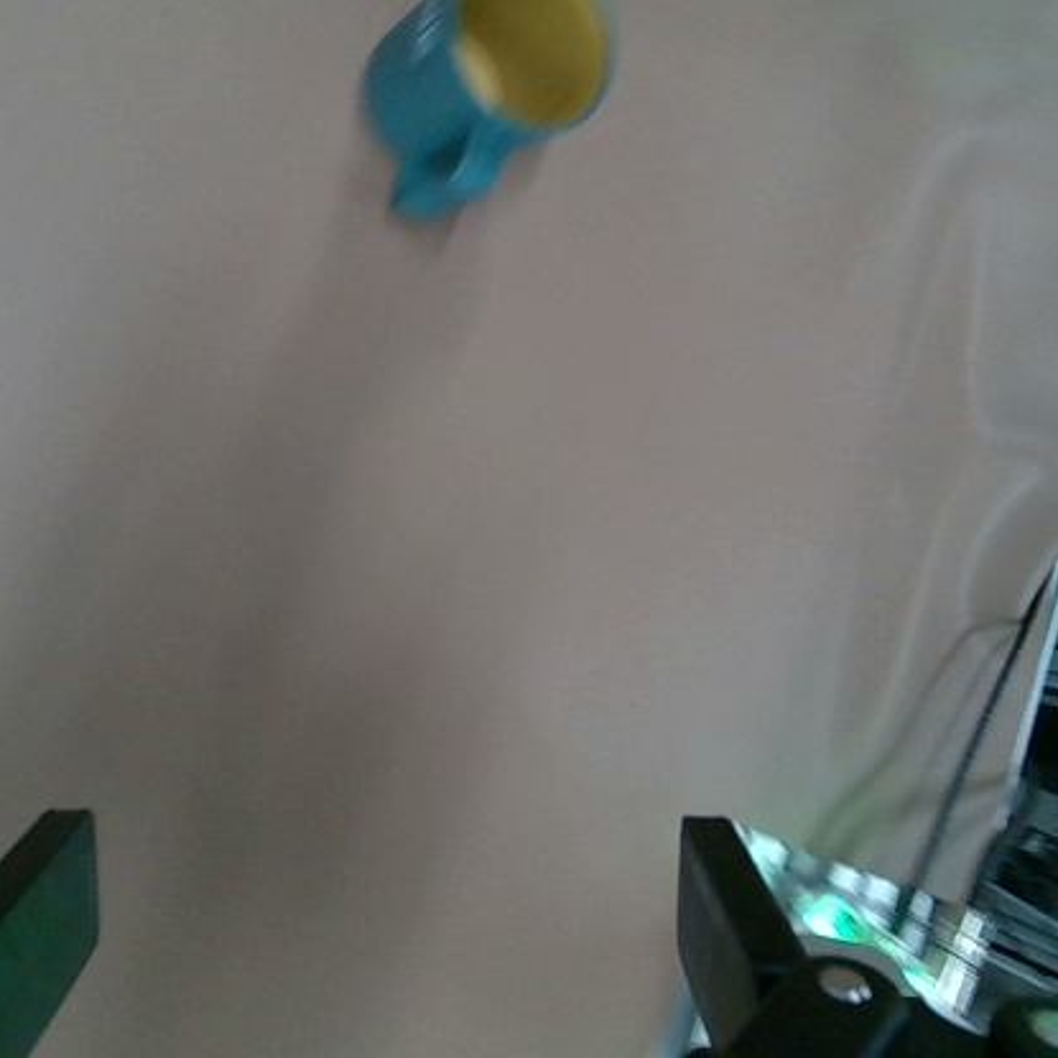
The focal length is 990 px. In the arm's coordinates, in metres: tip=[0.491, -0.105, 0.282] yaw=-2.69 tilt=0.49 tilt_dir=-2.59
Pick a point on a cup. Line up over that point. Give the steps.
Cup: at (500, 62)
Going straight down, the gripper lands at: (115, 582)
Gap right in the picture ≈ 0.176 m
Gap up in the picture ≈ 0.235 m
Picture right, in the arm's axes = (cos(yaw), sin(yaw)) = (cos(-2.69), sin(-2.69)) = (-0.900, -0.436)
Picture up, in the arm's axes = (-sin(yaw), cos(yaw)) = (0.436, -0.900)
Move = gap right * picture right + gap up * picture up = 0.176 * (-0.900, -0.436) + 0.235 * (0.436, -0.900) = (-0.056, -0.288) m
Goal = tip + move = (0.491, -0.105) + (-0.056, -0.288) = (0.435, -0.393) m
Distance to move = sqrt((-0.056)^2 + (-0.288)^2) = 0.293 m
Lined up before the move (within 0.02 m)? 0.293 >= 0.02, so no
